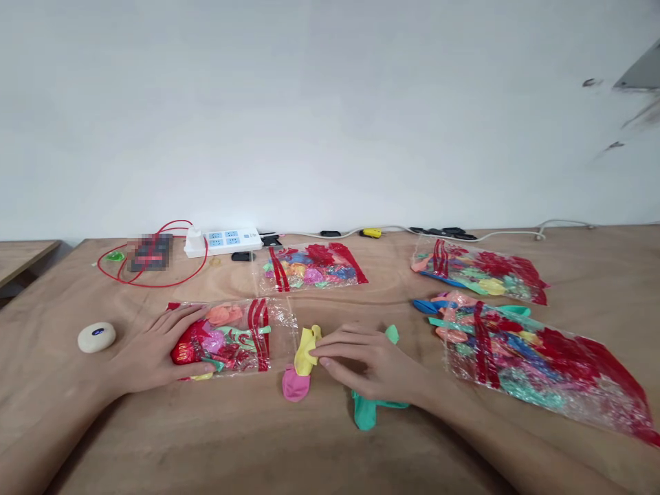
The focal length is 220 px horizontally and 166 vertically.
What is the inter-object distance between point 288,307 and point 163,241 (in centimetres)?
44.2

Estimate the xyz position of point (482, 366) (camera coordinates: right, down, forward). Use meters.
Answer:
(0.211, 0.230, 0.388)

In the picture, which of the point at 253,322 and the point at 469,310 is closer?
the point at 253,322

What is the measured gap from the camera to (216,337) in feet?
0.979

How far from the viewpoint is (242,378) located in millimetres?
293

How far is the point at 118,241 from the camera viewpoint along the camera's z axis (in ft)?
1.583

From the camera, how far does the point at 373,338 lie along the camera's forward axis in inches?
11.99

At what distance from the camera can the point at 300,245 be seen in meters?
0.523

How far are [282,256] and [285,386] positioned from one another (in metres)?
0.302

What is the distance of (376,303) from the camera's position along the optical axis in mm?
476

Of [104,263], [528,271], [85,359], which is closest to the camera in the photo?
[85,359]

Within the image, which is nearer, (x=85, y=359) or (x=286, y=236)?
(x=85, y=359)

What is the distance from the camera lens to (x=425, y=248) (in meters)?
0.637

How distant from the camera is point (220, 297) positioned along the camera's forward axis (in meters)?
0.399

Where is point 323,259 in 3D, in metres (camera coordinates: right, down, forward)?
(-0.018, 0.036, 0.492)

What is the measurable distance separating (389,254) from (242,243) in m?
0.386

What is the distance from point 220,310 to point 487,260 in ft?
1.945

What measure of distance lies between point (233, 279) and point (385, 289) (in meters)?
0.330

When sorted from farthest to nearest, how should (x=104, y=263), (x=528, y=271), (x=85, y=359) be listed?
(x=528, y=271)
(x=104, y=263)
(x=85, y=359)

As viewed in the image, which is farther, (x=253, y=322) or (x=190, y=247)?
(x=190, y=247)

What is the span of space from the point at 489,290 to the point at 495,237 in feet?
1.101

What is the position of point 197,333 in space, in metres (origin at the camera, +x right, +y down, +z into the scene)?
(-0.204, 0.179, 0.299)

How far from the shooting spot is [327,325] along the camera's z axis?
0.408 m
